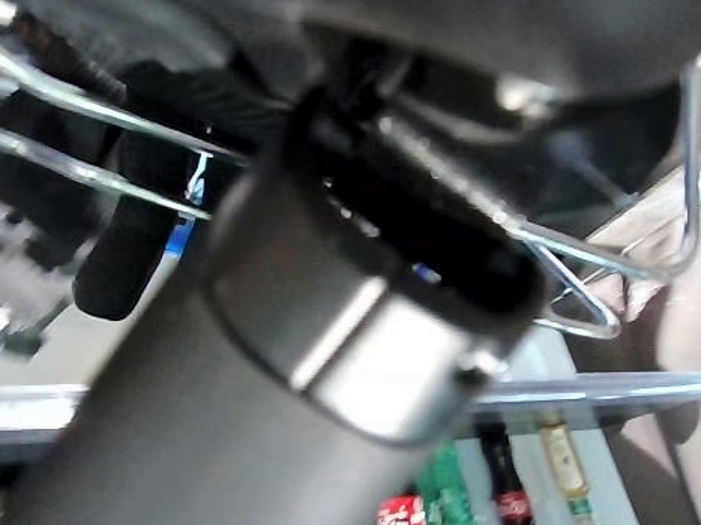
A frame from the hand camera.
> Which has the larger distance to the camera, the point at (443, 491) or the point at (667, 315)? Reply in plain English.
The point at (667, 315) sits farther back.
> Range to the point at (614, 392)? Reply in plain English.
The camera is 0.672 m from the point at (614, 392).
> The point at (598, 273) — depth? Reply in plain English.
I'd say 1.162 m.
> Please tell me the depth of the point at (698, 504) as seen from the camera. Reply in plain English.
0.934 m, roughly.
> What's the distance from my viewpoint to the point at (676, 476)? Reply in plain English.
It's about 0.986 m away.
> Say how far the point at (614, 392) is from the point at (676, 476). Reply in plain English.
roughly 0.542 m
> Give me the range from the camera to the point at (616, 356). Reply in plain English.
It's about 1.122 m away.
